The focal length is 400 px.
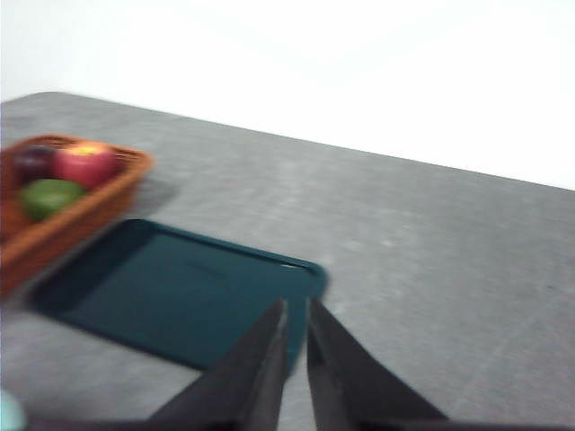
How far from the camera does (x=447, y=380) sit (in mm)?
350

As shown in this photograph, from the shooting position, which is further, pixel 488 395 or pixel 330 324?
pixel 488 395

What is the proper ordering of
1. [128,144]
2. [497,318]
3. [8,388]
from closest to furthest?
[8,388]
[497,318]
[128,144]

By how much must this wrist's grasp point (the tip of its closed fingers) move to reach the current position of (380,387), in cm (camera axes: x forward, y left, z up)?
(-4.8, -1.5, -0.2)

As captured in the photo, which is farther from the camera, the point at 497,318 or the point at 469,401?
the point at 497,318

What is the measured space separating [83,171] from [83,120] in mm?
361

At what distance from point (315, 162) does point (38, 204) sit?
415mm

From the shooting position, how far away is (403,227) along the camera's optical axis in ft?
1.791

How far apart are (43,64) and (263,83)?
1.726 feet

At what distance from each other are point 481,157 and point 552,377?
0.421 metres

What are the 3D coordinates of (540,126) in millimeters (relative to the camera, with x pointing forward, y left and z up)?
(641, -386, 139)

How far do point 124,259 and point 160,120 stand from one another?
1.442 feet

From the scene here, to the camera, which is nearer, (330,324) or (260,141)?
(330,324)

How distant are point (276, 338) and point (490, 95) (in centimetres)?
66.7

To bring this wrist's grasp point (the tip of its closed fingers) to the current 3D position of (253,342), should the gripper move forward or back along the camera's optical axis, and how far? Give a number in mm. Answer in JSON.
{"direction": "back", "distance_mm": 30}

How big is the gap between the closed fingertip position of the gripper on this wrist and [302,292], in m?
0.303

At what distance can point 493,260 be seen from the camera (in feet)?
1.628

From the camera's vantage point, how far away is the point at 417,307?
421mm

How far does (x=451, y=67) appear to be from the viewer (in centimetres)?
64.2

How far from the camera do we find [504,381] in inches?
13.88

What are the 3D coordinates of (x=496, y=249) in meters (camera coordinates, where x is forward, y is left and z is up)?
(0.517, -0.256, -0.044)

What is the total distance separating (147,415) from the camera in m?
0.305

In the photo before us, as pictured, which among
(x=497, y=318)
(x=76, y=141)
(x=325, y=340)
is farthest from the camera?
(x=76, y=141)

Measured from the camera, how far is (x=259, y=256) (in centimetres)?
46.6

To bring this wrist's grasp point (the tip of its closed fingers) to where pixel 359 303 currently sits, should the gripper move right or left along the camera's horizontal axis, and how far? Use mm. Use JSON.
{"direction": "right", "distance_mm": 66}

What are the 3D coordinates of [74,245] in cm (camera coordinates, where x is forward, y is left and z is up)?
(45.9, 24.9, -3.5)

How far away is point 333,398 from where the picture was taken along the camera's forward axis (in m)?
0.081
